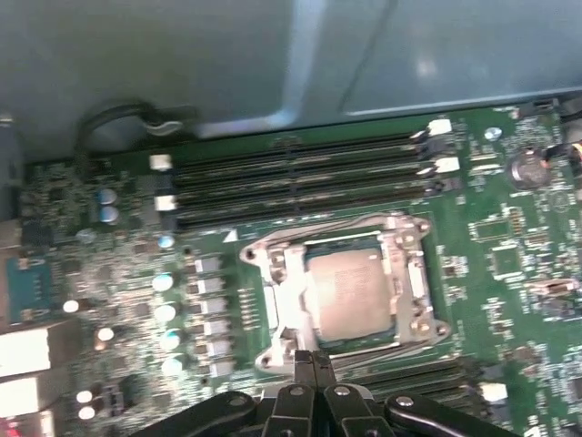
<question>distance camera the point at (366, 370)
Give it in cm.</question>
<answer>around 18.6cm</answer>
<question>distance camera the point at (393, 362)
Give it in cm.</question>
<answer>around 18.7cm</answer>
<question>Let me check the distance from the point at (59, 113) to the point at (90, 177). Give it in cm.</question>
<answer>around 4.8cm</answer>
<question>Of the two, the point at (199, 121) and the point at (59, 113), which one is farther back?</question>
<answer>the point at (199, 121)</answer>
